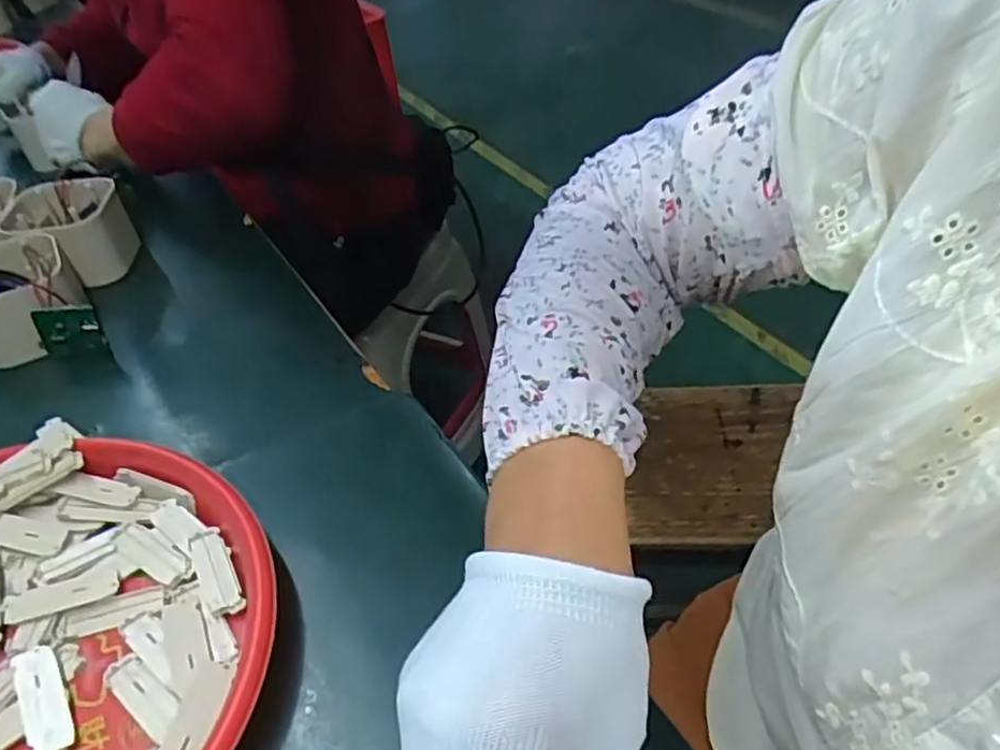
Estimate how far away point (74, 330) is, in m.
0.541
